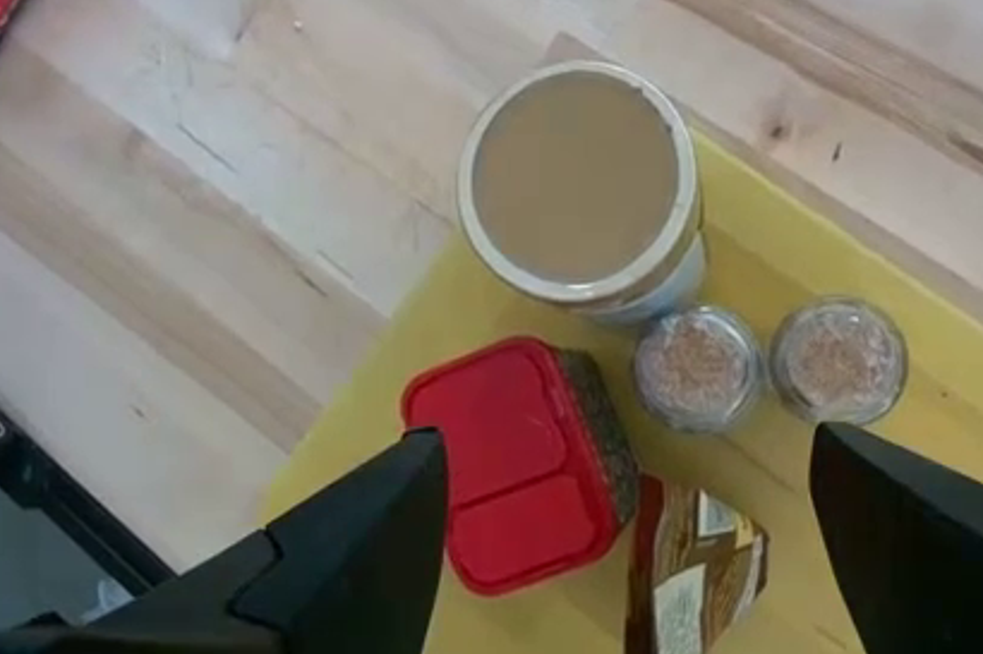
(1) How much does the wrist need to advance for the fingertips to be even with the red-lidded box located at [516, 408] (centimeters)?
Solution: 9.9 cm
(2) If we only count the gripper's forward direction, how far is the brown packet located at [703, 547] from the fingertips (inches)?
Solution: 3.9 in
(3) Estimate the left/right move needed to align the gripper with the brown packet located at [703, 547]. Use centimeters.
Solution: 2.8 cm to the right
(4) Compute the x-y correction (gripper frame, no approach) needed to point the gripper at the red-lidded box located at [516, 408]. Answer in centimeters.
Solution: 2.6 cm to the left; 3.8 cm down
